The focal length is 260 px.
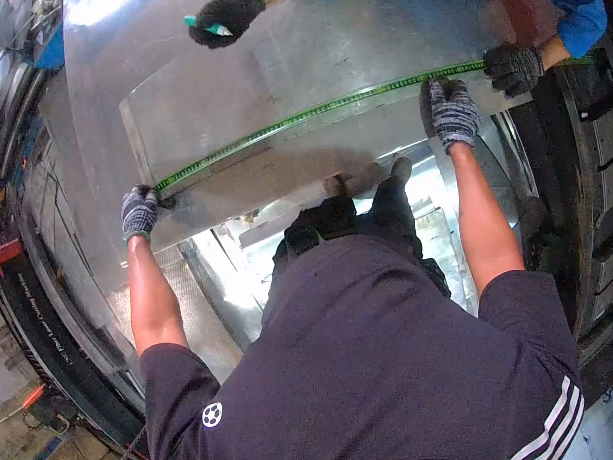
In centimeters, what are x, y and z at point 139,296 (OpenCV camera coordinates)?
(-27.6, 11.5, 36.5)

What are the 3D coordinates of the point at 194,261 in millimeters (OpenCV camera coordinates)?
(-783, 232, 1719)

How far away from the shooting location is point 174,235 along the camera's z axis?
0.59 m

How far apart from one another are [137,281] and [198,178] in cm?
26.4

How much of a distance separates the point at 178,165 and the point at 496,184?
1.65 metres

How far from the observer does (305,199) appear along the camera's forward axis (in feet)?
4.77

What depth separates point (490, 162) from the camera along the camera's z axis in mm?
1266

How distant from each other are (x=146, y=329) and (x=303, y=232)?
1.287ft

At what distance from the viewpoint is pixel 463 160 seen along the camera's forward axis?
1.292 ft

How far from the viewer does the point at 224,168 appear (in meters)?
0.53

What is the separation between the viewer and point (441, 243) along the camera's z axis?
1.37 meters

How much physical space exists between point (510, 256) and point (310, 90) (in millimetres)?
463

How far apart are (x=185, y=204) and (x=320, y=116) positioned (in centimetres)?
36.0

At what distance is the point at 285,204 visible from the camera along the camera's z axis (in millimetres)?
1447

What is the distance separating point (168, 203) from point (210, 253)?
1.15 metres

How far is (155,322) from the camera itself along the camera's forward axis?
345mm

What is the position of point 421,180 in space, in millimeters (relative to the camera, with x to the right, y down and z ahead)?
(596, -250, 1255)

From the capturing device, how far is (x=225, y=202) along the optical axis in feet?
1.81
